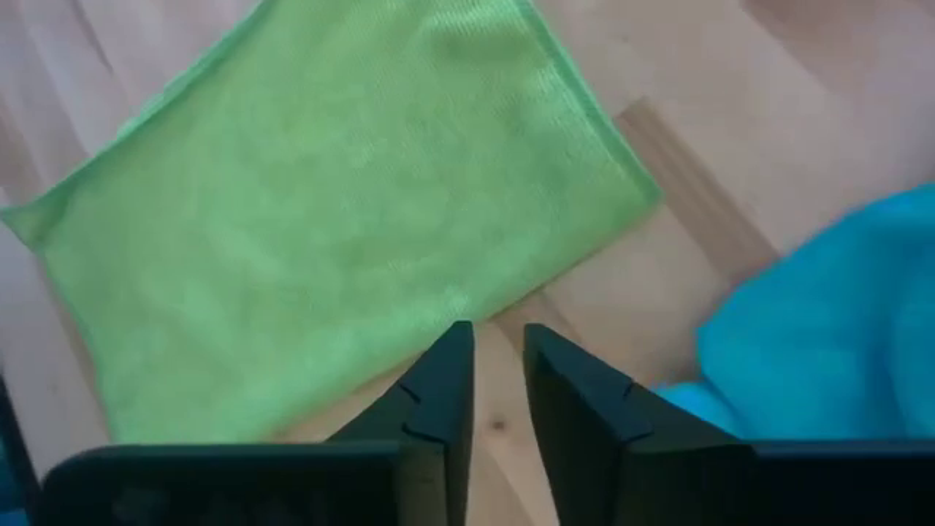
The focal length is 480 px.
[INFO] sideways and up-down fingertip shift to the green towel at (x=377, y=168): 5.1 centimetres to the left / 1.9 centimetres up
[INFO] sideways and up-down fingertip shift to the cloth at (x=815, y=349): 10.2 centimetres to the right / 2.3 centimetres down
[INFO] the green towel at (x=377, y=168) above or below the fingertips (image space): above
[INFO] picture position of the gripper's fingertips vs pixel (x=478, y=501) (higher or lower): higher
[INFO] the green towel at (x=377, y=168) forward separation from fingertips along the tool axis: 12.4 centimetres
